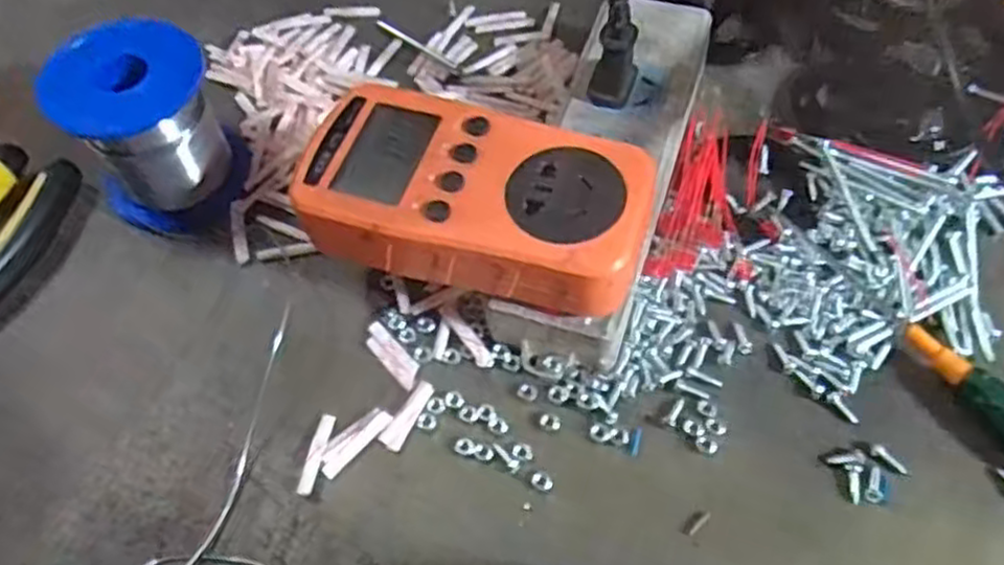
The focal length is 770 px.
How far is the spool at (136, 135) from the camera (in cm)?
32.2
